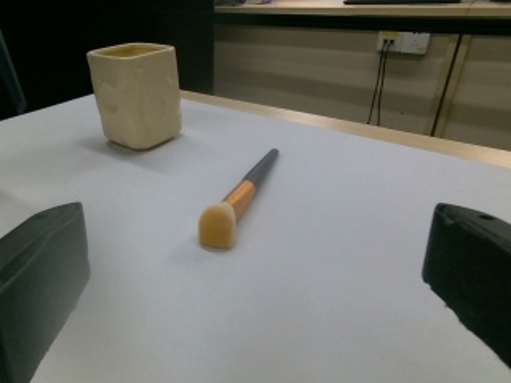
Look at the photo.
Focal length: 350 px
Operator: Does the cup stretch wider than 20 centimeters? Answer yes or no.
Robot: No
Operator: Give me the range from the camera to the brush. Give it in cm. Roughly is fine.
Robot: 25 centimeters
